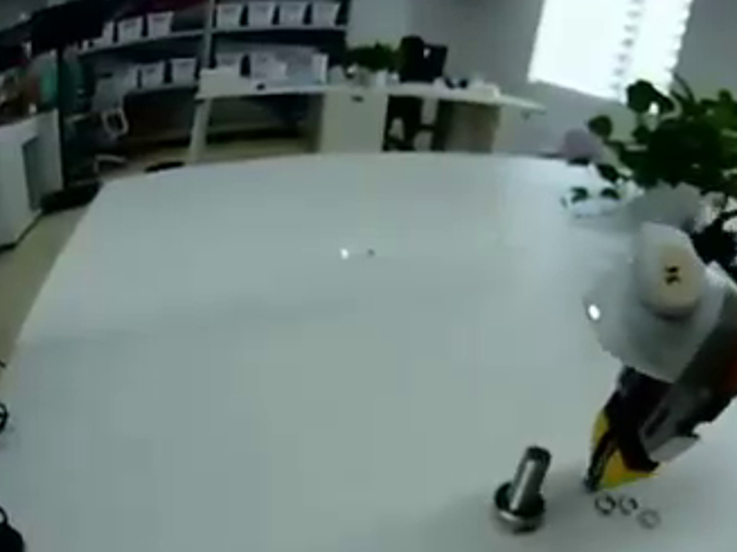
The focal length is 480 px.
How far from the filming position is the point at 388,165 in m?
1.101

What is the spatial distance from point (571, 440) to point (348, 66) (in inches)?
138.05

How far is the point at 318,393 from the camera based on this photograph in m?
0.413

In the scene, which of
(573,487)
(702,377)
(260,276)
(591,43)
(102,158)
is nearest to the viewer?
(702,377)

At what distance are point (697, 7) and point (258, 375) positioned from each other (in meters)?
3.101

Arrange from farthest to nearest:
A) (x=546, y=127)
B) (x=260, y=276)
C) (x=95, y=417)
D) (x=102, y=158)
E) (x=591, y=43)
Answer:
(x=102, y=158)
(x=546, y=127)
(x=591, y=43)
(x=260, y=276)
(x=95, y=417)

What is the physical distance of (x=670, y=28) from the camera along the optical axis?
247.4 cm

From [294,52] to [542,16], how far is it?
250.9cm

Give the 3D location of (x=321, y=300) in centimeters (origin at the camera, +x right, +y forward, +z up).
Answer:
(-5.4, 55.1, -2.7)

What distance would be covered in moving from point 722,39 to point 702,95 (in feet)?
1.297

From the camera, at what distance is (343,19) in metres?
4.677

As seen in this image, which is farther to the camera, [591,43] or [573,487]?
[591,43]

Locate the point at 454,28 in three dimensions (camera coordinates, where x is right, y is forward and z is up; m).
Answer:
(0.805, 4.939, 2.892)

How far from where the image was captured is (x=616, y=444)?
29.2 centimetres

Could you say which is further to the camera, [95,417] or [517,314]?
[517,314]

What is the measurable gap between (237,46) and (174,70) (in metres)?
0.701

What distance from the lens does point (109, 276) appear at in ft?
1.985

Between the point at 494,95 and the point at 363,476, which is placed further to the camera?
the point at 494,95

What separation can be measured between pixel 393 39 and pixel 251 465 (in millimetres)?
5329

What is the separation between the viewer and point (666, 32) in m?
2.522

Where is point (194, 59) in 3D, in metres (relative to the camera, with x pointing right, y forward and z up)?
(-1.925, 4.515, 2.345)

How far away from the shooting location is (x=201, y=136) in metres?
3.100

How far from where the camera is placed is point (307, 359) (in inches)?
17.88
